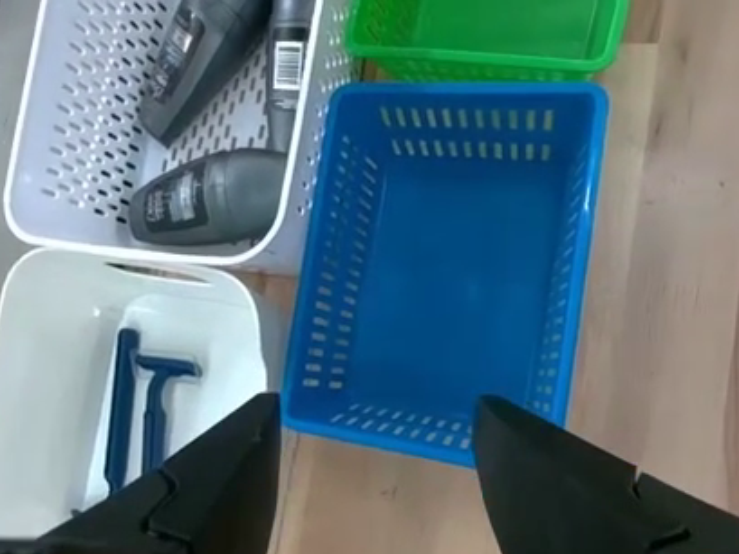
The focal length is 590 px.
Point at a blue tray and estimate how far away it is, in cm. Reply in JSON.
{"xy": [450, 271], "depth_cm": 28.5}
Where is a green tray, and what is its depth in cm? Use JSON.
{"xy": [486, 35], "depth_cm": 29.2}
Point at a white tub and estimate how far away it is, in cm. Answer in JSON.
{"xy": [44, 388], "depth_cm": 30.4}
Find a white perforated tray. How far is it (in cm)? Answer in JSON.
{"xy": [134, 127], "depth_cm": 34.1}
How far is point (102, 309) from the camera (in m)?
0.329
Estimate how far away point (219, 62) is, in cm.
30.7
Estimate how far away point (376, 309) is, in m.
0.295
